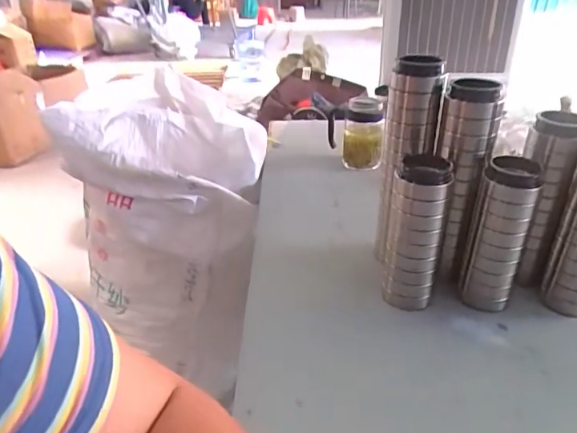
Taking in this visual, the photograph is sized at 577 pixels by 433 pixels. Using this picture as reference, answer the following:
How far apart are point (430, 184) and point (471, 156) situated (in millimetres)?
83

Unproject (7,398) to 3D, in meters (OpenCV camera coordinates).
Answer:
(-0.116, 0.075, 0.197)

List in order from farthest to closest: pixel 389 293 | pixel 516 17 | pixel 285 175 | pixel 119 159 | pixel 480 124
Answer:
1. pixel 516 17
2. pixel 285 175
3. pixel 119 159
4. pixel 389 293
5. pixel 480 124

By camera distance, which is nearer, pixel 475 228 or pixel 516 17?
pixel 475 228

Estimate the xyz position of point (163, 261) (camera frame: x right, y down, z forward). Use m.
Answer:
(-0.254, 0.092, 0.960)

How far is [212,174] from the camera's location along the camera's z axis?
0.94m

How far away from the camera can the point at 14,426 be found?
0.20 metres

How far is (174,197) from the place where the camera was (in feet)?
2.97

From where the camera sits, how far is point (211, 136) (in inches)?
37.71

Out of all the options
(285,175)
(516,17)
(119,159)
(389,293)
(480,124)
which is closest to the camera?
(480,124)

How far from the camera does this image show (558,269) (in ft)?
1.92

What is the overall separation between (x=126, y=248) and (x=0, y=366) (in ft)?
2.66

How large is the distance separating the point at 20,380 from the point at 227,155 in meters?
0.79

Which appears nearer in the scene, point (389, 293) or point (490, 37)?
point (389, 293)

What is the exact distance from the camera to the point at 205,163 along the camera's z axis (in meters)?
0.98

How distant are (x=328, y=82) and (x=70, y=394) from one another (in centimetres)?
136.5

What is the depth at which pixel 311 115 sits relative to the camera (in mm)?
1306

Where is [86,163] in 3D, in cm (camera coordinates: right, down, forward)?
(-36.4, -9.6, 85.2)

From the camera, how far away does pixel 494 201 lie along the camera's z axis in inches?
21.33

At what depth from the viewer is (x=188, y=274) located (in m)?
0.94

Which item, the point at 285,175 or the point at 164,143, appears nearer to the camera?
the point at 164,143

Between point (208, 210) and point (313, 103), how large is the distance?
2.172 feet

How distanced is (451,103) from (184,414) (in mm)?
436
